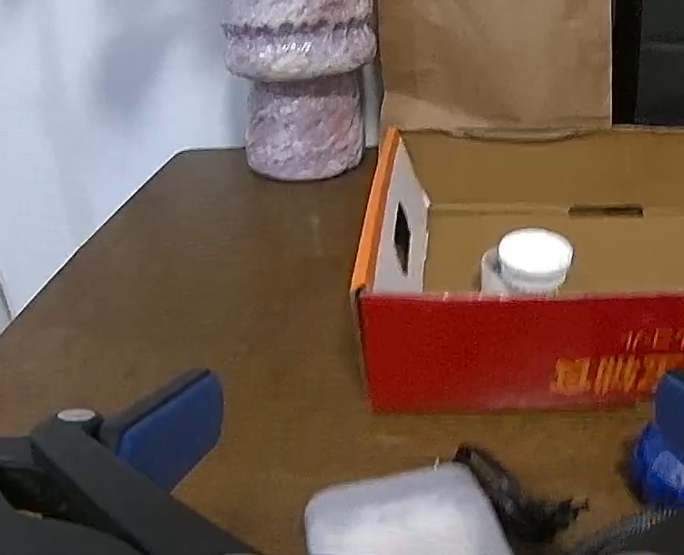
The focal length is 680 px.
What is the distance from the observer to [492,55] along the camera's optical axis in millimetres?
545

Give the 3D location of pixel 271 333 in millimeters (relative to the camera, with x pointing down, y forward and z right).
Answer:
(33, 402, -42)

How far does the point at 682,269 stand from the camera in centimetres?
41.8

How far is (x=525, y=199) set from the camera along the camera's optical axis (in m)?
0.502

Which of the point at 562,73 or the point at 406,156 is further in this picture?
the point at 562,73

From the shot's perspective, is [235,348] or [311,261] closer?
[235,348]

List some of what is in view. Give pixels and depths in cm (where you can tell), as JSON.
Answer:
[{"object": "red cardboard box", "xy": [655, 341], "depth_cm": 28.7}, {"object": "black hair tie", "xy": [518, 496]}, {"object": "translucent white case", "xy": [404, 514], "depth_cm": 22.4}, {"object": "blue toothed disc", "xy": [659, 469]}, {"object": "white jar", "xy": [529, 261], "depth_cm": 36.2}, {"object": "brown paper bag", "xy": [491, 9], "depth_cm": 53.0}]

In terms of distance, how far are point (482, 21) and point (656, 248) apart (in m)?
0.243

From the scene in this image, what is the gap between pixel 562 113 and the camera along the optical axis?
0.548 metres

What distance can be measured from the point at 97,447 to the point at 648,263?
419 millimetres

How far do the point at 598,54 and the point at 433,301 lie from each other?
14.02 inches

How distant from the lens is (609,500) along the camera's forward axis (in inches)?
10.43

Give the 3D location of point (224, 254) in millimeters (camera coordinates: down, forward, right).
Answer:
(-16, 490, -86)

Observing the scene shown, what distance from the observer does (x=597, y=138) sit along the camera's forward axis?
1.534ft

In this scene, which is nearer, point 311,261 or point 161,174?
point 311,261

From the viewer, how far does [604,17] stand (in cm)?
51.4

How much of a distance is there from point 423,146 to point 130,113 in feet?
1.274

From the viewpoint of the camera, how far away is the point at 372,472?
0.979 ft
